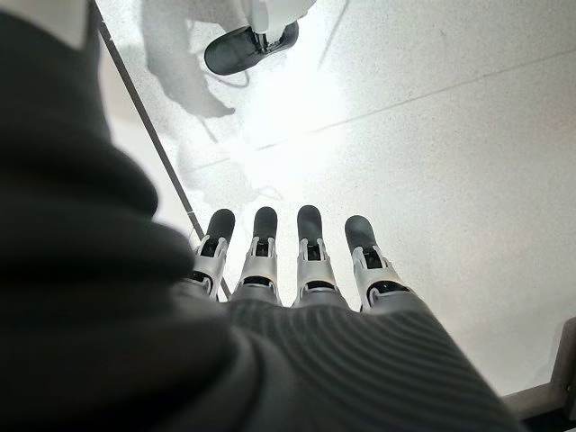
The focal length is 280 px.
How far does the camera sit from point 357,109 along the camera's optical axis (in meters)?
0.58

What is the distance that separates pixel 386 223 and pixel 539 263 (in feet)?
1.44

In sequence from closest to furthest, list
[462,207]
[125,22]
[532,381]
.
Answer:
[125,22] < [462,207] < [532,381]

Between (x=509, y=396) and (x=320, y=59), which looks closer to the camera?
(x=320, y=59)

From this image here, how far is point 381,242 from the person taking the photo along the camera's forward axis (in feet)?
2.24

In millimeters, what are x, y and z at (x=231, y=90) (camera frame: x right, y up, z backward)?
(-73, 212, -552)

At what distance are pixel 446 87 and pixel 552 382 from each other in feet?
3.28

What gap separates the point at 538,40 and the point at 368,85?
344 millimetres

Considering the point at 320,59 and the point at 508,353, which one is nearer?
the point at 320,59

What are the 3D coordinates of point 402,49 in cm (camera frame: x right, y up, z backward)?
(25.6, 28.9, -55.3)

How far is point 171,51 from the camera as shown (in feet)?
1.72

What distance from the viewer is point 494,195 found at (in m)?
0.67

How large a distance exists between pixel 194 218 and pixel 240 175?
0.14 m

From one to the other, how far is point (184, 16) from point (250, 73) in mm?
145

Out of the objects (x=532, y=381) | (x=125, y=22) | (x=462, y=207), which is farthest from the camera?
(x=532, y=381)

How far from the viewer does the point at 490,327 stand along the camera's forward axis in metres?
0.79

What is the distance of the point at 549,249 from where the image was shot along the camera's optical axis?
73.4 cm

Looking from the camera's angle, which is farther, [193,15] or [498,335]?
[498,335]

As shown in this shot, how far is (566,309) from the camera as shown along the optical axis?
0.80 metres

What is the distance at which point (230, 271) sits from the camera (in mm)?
677

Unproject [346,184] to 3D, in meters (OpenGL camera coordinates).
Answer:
(0.172, 0.034, -0.629)

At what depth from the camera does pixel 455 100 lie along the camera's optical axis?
593mm

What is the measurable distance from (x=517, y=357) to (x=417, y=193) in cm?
63.7
